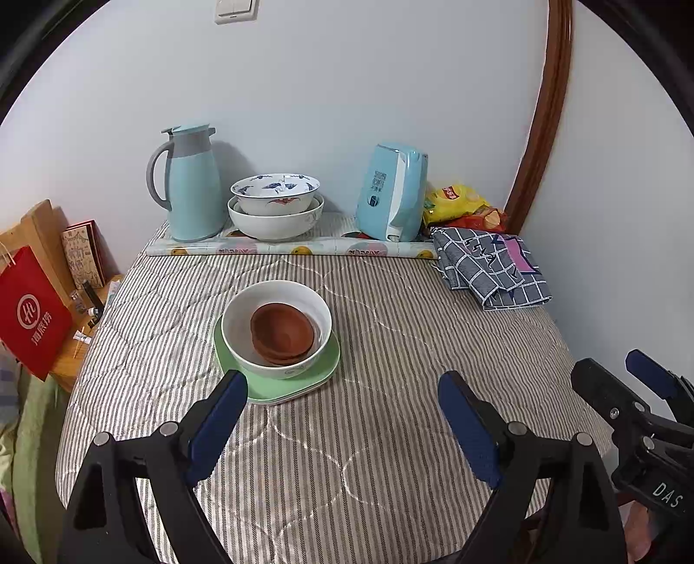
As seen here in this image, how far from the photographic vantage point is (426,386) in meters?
0.331

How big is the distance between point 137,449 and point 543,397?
0.491m

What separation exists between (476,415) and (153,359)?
1.263 feet

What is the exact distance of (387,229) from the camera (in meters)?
0.526

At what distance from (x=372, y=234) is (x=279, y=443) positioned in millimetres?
439

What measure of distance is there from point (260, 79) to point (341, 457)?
0.681 meters

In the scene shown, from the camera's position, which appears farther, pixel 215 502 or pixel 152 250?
pixel 152 250

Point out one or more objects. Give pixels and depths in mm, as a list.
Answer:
- white bowl (241,334): 287 mm
- striped counter (347,434): 276 mm

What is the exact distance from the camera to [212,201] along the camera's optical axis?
0.474m

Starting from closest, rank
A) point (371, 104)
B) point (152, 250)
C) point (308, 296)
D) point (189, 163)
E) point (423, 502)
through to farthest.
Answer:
point (423, 502) < point (308, 296) < point (189, 163) < point (152, 250) < point (371, 104)

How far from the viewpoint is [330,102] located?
464 mm

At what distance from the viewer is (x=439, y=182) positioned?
630 mm

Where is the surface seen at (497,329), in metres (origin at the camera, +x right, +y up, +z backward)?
(0.278, -0.049, -0.422)

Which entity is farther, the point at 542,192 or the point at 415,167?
the point at 542,192

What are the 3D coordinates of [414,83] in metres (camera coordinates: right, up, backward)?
(0.163, 0.499, -0.441)

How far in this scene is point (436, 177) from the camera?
2.029 feet

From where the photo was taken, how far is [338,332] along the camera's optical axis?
15.02 inches

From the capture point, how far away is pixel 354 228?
59.3 cm
